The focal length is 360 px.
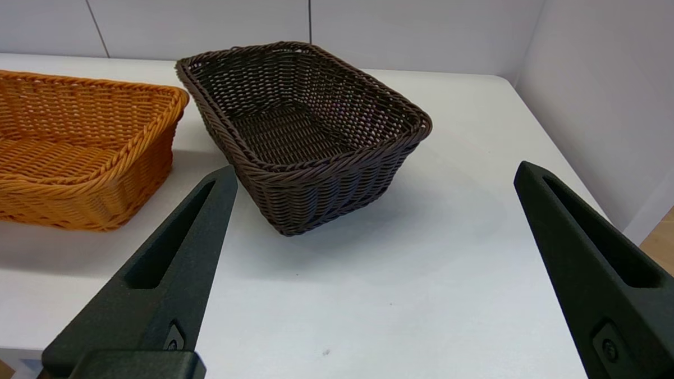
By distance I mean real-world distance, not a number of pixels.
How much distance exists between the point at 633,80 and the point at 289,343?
49.6 cm

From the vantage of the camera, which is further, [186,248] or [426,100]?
[426,100]

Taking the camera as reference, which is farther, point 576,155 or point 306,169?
point 576,155

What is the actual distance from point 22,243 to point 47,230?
0.023 metres

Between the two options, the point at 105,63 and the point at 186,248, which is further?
the point at 105,63

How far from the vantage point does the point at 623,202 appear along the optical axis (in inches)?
17.43

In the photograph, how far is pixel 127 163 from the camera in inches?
12.94

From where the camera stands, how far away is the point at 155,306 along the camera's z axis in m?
0.072

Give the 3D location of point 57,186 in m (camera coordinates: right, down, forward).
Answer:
(-0.235, -0.003, 0.306)

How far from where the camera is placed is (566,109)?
560mm

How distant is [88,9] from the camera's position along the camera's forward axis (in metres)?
0.672

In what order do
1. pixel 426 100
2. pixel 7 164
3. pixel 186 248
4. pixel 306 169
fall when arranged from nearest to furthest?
pixel 186 248 < pixel 306 169 < pixel 7 164 < pixel 426 100

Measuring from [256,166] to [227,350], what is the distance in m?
0.150

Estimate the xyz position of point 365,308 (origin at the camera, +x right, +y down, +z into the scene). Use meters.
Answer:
(0.026, 0.105, 0.320)

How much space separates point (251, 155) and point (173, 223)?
0.746 feet

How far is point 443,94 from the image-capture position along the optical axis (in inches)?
26.10

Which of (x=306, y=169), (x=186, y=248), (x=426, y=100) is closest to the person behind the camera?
(x=186, y=248)

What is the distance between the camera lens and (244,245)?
375 millimetres

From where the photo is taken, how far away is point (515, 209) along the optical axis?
1.395ft

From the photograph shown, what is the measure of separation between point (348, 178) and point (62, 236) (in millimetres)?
306

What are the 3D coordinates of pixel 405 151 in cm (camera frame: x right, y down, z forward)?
(6.8, -3.7, 35.9)

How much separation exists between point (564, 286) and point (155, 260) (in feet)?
0.346

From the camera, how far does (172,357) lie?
62 mm
